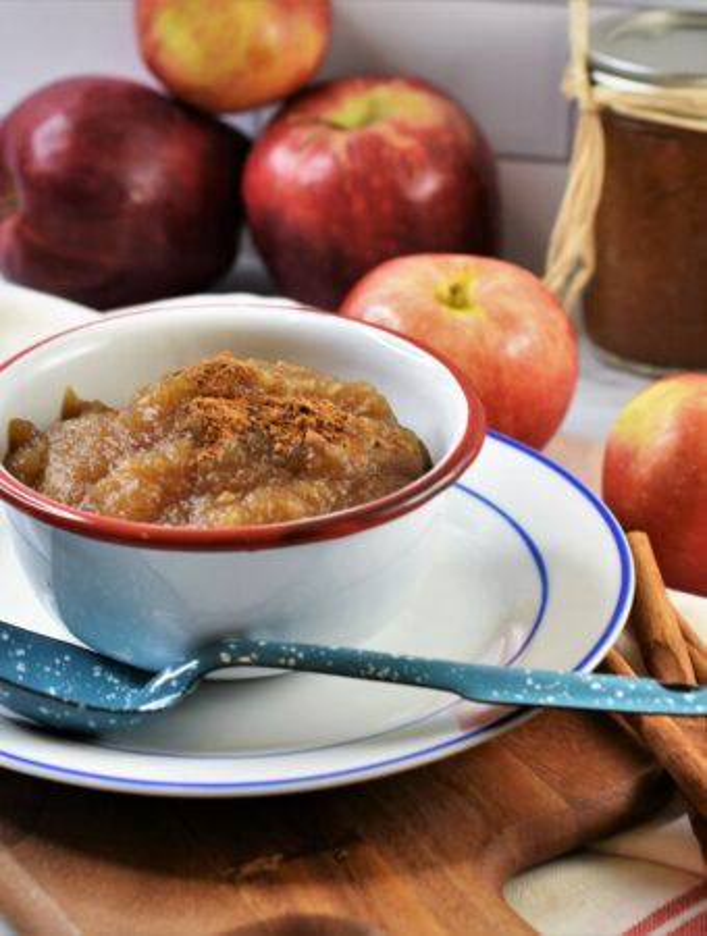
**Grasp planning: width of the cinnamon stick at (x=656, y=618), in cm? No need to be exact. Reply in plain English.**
Something like 1 cm.

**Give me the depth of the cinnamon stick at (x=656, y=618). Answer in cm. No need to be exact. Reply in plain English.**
That's 62 cm.

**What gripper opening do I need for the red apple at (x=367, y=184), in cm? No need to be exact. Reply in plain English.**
I'd say 8 cm.

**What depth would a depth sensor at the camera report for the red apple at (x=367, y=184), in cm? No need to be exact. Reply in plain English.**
Estimated at 81 cm.

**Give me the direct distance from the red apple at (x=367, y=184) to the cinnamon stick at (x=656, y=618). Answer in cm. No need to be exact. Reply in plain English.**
Approximately 25 cm.

